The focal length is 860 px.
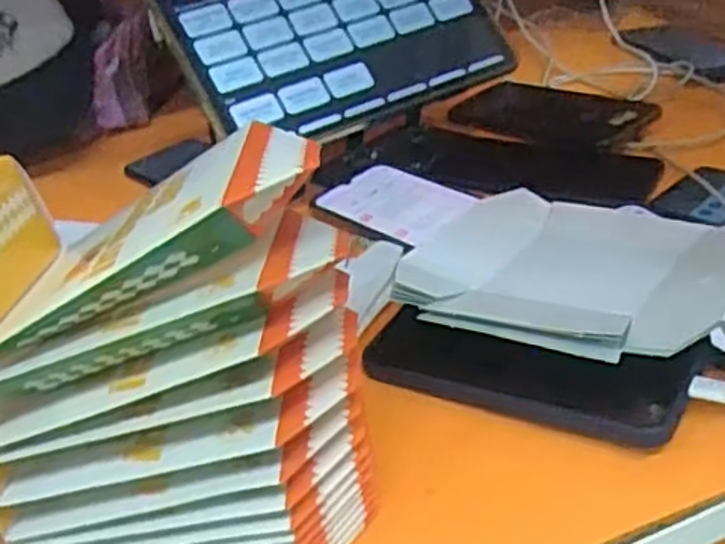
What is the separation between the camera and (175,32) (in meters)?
0.599

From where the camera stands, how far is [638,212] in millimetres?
553

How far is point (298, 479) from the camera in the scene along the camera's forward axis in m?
0.329

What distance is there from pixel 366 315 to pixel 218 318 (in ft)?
0.684

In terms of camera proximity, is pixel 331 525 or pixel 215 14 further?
pixel 215 14

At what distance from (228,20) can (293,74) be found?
61 millimetres

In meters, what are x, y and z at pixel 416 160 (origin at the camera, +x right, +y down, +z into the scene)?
(0.043, -0.089, 0.687)

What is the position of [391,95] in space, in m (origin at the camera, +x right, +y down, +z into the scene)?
(0.022, -0.131, 0.632)

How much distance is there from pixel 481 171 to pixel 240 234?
40.5cm

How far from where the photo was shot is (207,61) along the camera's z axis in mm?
598

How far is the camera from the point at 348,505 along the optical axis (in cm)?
35.6

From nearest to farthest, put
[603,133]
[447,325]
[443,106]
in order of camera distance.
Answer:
[447,325] → [603,133] → [443,106]

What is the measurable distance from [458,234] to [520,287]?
6.7 centimetres

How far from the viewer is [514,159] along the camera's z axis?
2.209 ft

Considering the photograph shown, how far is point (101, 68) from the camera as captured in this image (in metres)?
0.781

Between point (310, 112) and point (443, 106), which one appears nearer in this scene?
point (310, 112)

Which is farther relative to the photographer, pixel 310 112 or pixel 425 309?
pixel 310 112

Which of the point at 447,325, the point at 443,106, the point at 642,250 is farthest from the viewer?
the point at 443,106

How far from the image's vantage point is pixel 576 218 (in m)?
0.548

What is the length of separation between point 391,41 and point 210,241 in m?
0.397

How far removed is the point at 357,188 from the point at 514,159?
0.436ft

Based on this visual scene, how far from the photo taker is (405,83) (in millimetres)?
639

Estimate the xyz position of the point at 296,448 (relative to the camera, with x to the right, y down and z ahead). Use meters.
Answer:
(-0.025, 0.067, 0.327)
